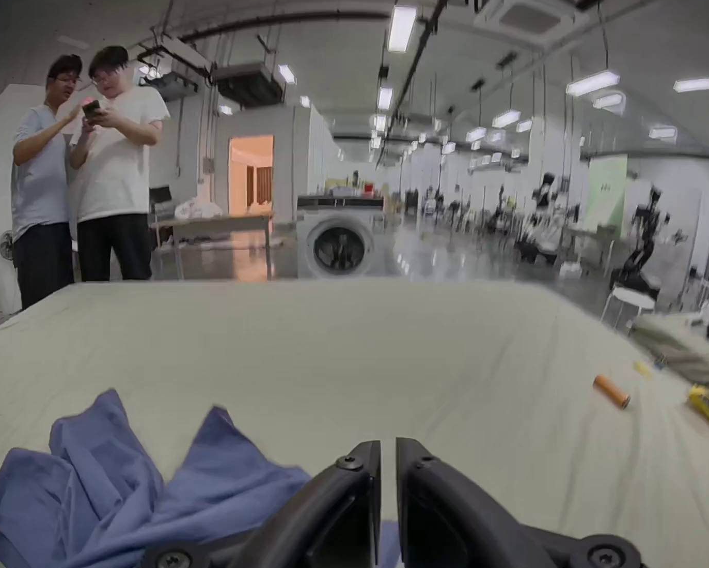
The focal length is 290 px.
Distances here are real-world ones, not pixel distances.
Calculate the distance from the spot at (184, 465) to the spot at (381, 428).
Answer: 22.7 cm
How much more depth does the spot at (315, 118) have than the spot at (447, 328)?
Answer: 568.8 cm
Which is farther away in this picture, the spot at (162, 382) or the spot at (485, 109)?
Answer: the spot at (485, 109)
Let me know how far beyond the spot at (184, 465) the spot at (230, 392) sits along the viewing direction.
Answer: 14.1 cm
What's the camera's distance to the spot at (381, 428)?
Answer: 31.1 cm
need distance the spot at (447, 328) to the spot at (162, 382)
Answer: 52.8 cm
